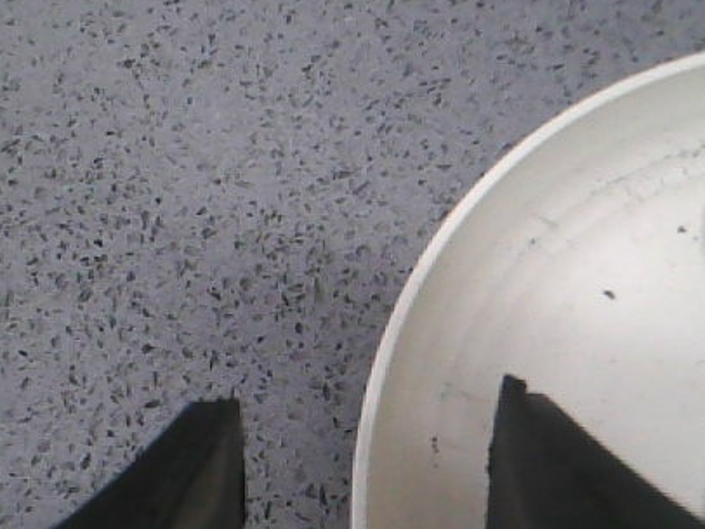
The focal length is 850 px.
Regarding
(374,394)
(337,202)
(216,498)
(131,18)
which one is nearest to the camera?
(216,498)

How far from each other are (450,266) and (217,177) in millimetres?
70

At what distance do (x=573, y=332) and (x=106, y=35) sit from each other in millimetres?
145

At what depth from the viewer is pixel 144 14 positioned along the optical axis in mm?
233

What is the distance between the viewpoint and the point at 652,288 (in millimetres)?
195

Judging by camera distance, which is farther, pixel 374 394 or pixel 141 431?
pixel 141 431

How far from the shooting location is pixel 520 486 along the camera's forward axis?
10.1 centimetres

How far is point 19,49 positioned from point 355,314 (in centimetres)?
11.9

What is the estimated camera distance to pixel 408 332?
172 mm

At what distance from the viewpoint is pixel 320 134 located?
0.216 metres

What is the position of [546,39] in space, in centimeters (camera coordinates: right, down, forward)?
(5.0, -5.8, 21.9)

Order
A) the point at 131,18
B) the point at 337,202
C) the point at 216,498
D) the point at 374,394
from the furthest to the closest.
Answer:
the point at 131,18 → the point at 337,202 → the point at 374,394 → the point at 216,498

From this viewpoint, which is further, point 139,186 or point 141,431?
point 139,186

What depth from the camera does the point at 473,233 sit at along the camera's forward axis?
17.9 cm

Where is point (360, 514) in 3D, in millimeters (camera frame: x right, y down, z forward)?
(1, 46, 159)

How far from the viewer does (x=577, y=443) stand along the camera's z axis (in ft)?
0.327

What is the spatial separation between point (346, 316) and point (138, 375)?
50mm

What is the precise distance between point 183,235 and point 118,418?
0.046m

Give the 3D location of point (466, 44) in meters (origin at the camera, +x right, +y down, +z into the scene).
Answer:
(0.030, -0.057, 0.220)

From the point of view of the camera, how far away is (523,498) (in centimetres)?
9.9

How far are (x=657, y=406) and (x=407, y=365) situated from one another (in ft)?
0.190

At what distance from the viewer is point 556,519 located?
0.091 metres

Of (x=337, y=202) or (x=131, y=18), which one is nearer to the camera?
(x=337, y=202)
